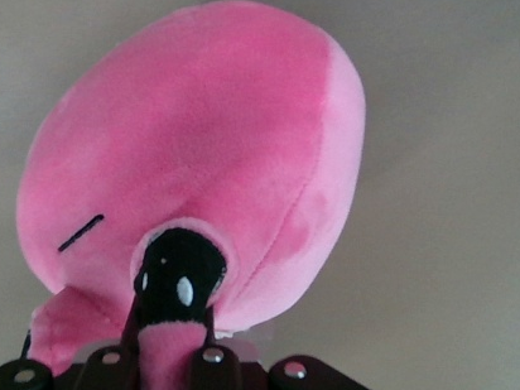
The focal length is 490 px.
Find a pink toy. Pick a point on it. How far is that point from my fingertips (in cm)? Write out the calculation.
Where the fingertips would meet: pixel (174, 317), depth ≈ 16.4 cm
Pink toy: pixel (205, 147), depth ≈ 16.7 cm
Forward = object depth − fingertip depth = 16.7 − 16.4 = 0.3 cm
Right of the fingertips ≈ 1.0 cm
Down from the fingertips ≈ -5.7 cm
Total distance = √(forward² + right² + down²) = √(0.3² + 1.0² + (-5.7)²) = 5.8 cm
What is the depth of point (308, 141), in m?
0.176
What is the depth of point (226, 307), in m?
0.155
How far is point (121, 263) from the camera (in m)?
0.163
